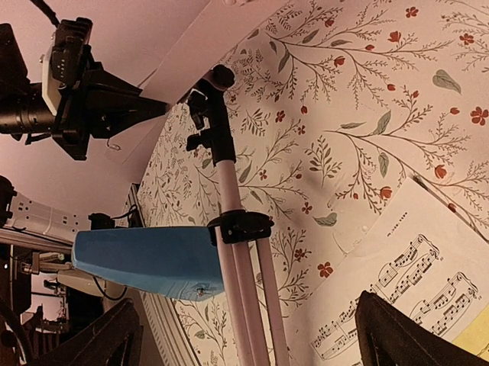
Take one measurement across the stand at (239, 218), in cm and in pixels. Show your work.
Physical span ≈ 4.6 cm
Edges: (210, 226), (261, 213)
Apparent span = √((261 − 210)² + (226 − 213)²) = 53 px
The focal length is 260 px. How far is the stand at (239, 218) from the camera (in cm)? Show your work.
Distance from the camera = focal length × physical span ÷ apparent span = 260 × 4.6 ÷ 53 = 22.6 cm
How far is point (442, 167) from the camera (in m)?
0.171
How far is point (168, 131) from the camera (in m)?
0.621
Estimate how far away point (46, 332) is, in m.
2.093
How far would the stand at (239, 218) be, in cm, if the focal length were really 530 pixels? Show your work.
Distance from the camera = focal length × physical span ÷ apparent span = 530 × 4.6 ÷ 53 = 46.0 cm
